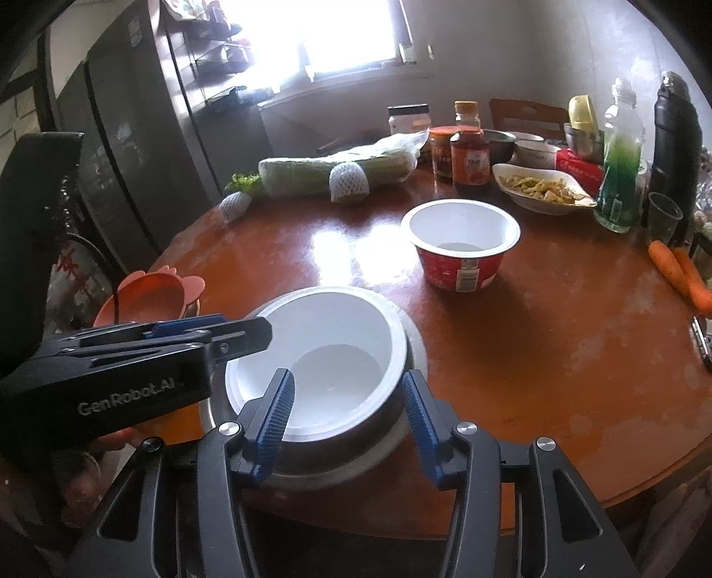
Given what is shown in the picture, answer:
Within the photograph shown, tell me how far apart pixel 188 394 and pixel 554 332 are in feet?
0.809

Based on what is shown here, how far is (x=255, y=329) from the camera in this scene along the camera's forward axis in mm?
140

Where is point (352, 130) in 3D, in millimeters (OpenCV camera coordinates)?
(4, -905, 1227)

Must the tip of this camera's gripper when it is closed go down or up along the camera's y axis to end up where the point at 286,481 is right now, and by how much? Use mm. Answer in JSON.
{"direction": "down", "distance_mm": 49}

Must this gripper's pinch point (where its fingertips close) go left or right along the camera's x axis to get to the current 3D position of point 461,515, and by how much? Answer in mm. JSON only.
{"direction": "right", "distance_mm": 24}

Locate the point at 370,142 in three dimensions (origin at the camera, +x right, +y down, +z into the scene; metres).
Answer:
(0.096, -0.816, 1.213)

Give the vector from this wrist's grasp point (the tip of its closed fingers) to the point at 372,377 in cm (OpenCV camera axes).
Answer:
(1.3, 1.3, 5.1)

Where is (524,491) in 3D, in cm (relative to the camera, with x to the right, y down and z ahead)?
(5.2, 5.6, 5.5)

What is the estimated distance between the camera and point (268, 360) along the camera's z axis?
0.601ft

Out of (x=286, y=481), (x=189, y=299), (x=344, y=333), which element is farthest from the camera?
(x=189, y=299)

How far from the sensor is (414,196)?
16.25 inches

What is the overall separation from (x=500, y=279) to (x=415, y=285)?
8.7 centimetres

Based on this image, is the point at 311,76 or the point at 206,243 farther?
the point at 311,76

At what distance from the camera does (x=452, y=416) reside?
0.280ft

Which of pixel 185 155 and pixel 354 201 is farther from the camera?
pixel 185 155

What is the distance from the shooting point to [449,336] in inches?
8.16

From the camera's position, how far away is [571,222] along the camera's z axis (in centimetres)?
28.9

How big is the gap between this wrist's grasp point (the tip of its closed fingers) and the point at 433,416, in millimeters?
52

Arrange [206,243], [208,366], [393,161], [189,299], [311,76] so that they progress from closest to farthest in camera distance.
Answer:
1. [208,366]
2. [189,299]
3. [393,161]
4. [206,243]
5. [311,76]

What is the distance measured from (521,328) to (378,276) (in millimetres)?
149

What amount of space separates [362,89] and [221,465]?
1513 mm

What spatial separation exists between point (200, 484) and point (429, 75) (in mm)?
1539

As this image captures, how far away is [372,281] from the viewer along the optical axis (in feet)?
0.905

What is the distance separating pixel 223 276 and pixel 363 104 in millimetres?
1268

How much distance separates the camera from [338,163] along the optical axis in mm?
415

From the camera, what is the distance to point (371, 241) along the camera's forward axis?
332 mm

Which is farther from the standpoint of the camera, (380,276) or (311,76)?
(311,76)
